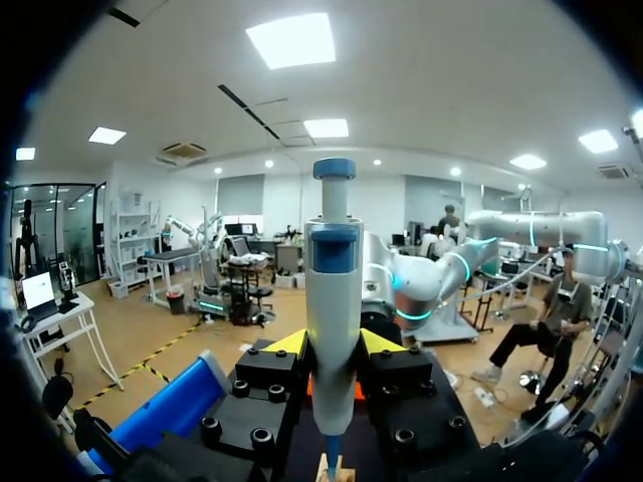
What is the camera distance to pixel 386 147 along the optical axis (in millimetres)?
3368

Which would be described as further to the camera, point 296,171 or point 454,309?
point 296,171

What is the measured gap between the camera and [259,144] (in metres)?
3.325

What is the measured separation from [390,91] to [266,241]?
172.27 inches

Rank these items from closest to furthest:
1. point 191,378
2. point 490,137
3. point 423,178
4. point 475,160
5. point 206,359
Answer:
point 191,378 → point 206,359 → point 490,137 → point 475,160 → point 423,178

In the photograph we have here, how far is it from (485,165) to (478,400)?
4.105 meters

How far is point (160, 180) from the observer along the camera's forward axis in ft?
11.411

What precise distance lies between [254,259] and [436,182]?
16.192 ft

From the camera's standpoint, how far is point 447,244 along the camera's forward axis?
3.005 metres

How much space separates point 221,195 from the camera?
220.00 inches

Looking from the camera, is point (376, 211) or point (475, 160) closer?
point (475, 160)

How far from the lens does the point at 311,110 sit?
2.249 metres

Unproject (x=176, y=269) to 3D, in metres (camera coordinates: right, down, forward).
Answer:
(-3.783, 0.445, 4.187)

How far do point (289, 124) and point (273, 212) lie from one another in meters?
3.096

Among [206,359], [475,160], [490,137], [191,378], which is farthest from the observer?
[475,160]

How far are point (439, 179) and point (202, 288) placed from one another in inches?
227.96

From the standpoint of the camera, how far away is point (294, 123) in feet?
8.455

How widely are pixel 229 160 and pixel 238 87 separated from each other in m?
2.465

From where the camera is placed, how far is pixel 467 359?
157.3 cm

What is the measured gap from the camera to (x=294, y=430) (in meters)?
0.363

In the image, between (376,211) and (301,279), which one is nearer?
(301,279)

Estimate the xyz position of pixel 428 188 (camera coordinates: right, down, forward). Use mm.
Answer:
(2542, -1660, 5042)

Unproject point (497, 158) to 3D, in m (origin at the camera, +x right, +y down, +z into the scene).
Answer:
(3.050, -1.715, 2.756)
